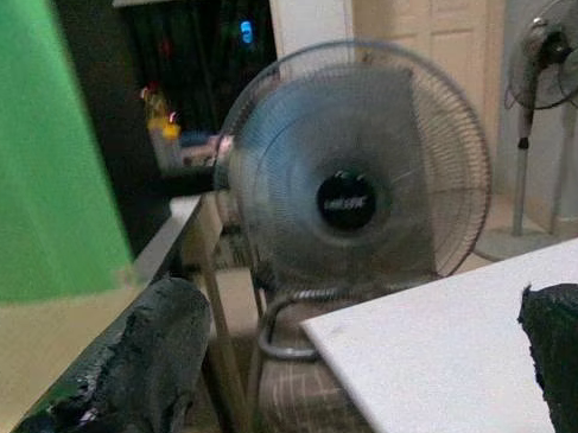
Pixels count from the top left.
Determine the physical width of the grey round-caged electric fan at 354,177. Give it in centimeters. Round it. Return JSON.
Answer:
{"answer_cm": 39}
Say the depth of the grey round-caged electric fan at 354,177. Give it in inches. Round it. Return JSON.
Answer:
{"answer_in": 28}
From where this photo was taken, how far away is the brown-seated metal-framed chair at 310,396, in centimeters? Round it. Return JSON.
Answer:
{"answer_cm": 76}
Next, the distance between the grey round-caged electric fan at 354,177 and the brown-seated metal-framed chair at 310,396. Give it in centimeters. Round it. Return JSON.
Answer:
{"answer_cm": 35}
